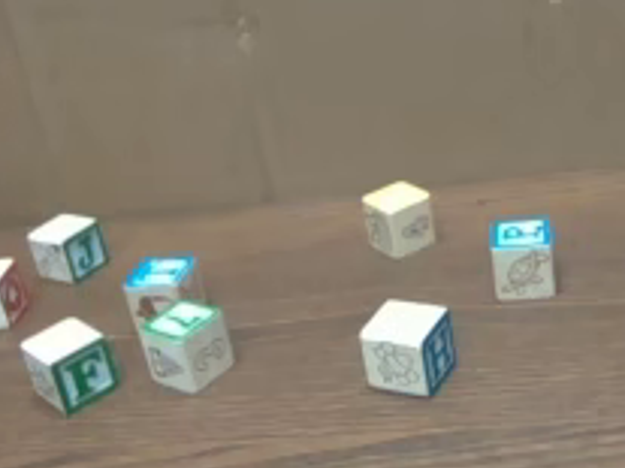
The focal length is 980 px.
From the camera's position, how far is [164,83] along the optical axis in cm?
63.1

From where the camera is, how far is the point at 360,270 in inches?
21.72

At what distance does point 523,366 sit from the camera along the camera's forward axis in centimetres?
43.8

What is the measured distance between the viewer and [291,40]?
0.603m

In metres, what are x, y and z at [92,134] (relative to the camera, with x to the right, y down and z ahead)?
(-0.143, -0.066, 0.658)

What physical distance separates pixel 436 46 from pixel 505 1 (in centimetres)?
5.0

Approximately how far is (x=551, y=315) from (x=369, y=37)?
0.215 meters

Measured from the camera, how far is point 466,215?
58.5cm

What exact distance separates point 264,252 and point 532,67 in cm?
19.6

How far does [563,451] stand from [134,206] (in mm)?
381

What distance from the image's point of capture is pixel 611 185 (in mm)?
586

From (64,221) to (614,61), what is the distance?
1.125ft

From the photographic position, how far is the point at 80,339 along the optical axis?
47.7cm

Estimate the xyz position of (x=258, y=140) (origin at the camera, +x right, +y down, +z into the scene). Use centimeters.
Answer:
(-3.4, -6.1, 63.8)

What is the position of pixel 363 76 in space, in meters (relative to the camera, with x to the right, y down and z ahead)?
(0.033, -0.097, 0.604)

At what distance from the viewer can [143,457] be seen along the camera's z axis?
0.435 metres

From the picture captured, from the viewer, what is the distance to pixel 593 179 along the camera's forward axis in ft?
1.952

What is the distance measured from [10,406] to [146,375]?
0.220 feet
